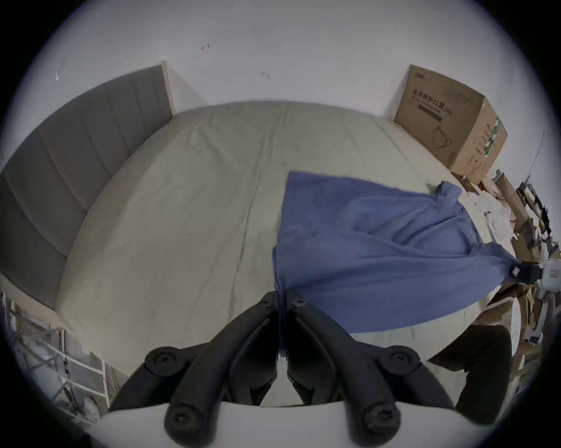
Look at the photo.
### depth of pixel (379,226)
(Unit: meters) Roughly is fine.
The depth is 0.27 m.

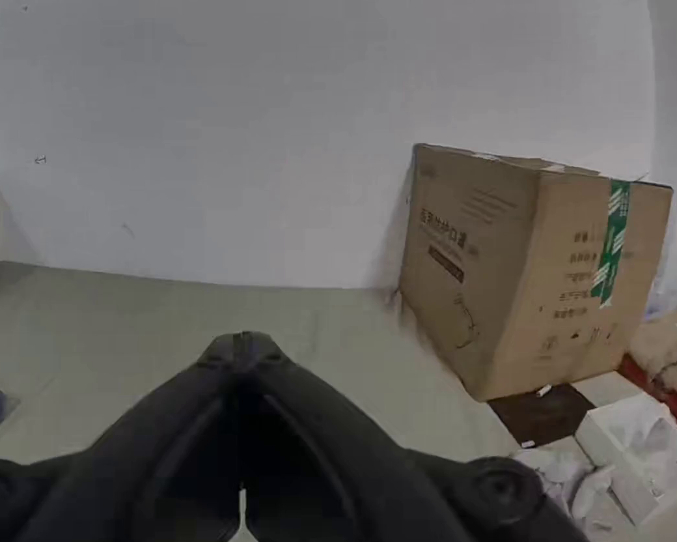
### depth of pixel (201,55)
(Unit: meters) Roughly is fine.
The depth is 0.90 m.

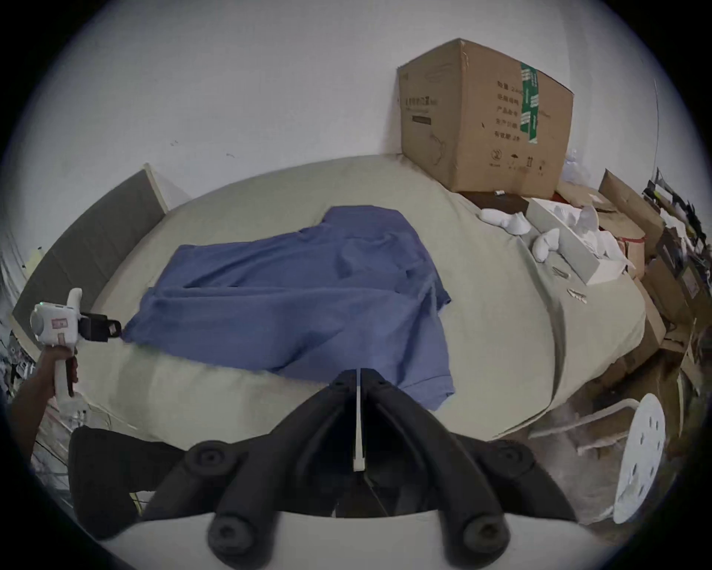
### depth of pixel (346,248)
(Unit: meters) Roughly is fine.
The depth is 0.36 m.

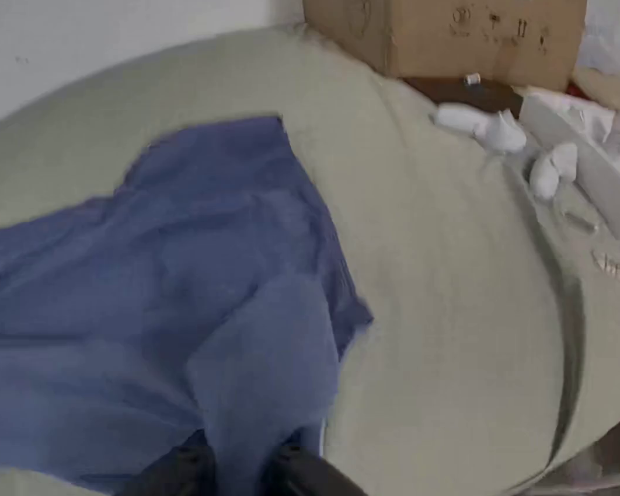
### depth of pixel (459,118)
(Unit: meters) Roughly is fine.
The depth is 0.44 m.

